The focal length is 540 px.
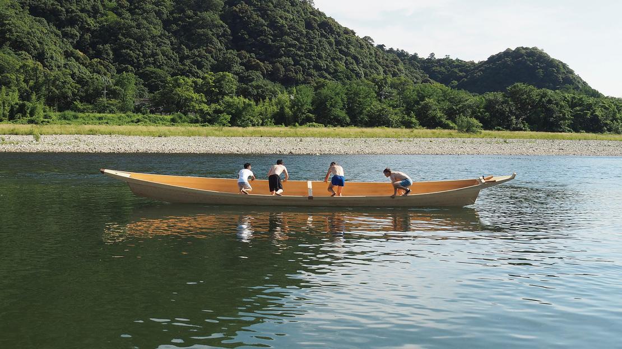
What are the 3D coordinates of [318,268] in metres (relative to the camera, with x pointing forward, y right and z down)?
(11.36, 0.16, 1.98)

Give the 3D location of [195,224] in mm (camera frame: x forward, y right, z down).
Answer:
(16438, -3537, 1533)

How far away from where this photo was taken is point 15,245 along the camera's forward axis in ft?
43.0

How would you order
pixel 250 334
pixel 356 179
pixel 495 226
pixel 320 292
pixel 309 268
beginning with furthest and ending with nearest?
pixel 356 179, pixel 495 226, pixel 309 268, pixel 320 292, pixel 250 334

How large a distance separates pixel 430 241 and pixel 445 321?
6.03 m

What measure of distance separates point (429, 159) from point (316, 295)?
38.9 meters

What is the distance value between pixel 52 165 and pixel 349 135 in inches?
1443

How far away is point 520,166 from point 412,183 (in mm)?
24556

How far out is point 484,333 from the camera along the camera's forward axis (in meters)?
7.84

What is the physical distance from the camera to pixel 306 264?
460 inches

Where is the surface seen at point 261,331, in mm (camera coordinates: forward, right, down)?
(7871, -726, 2300)

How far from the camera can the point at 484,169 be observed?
126 feet

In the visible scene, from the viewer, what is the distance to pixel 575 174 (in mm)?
35188

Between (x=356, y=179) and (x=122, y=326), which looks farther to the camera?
(x=356, y=179)

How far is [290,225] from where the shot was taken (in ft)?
54.6

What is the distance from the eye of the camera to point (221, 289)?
32.0ft

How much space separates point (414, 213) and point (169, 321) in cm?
1249

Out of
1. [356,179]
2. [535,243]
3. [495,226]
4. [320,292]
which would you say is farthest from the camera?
[356,179]

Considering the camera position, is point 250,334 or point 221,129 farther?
point 221,129

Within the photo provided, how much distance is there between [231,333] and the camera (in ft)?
25.5

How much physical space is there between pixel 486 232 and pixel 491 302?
22.8ft

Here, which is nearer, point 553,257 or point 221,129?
point 553,257

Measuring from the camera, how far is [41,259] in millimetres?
11727
